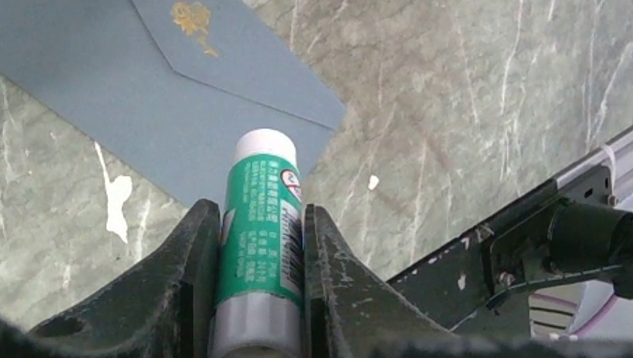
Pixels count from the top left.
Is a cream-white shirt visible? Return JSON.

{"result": false}

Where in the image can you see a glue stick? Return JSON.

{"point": [259, 252]}

